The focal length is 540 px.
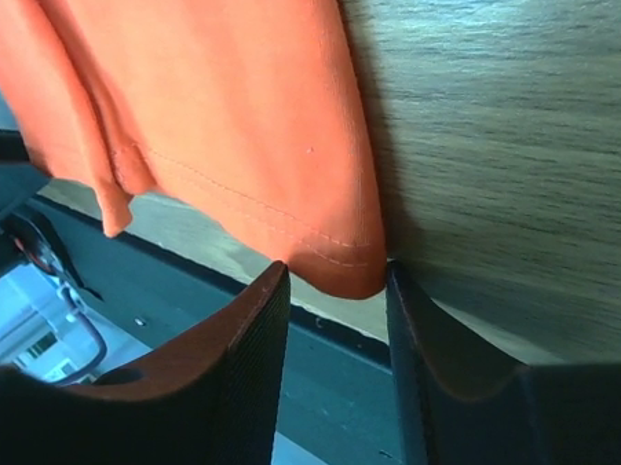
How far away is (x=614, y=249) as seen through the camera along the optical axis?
0.316 feet

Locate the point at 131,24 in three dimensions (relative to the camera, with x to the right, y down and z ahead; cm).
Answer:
(-4.9, -5.7, 14.8)

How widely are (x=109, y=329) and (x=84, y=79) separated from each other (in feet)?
1.177

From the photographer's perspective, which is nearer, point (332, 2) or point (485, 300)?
point (332, 2)

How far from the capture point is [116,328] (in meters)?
0.478

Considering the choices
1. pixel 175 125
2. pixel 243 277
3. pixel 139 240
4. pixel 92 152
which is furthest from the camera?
pixel 139 240

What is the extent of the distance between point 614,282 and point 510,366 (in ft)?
0.134

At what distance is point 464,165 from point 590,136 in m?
0.027

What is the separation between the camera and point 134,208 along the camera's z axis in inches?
10.27

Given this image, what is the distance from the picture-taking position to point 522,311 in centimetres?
12.5

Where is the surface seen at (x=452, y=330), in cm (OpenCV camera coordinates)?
(2.5, 1.7, 9.3)

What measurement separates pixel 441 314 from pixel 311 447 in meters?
0.243

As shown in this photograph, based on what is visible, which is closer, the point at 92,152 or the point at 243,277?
the point at 92,152

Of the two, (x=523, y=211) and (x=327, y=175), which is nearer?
(x=523, y=211)

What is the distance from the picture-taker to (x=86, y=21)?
0.520ft

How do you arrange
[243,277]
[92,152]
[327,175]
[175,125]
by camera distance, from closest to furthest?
[327,175] → [175,125] → [92,152] → [243,277]

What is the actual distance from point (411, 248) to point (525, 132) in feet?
0.168

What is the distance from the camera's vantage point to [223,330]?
9.7 cm

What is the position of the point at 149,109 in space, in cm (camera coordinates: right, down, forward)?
(-5.0, -3.9, 17.1)

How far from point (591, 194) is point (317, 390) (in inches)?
7.22

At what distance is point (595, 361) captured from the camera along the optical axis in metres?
0.122

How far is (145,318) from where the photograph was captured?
1.268ft

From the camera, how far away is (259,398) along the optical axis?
10.4 cm
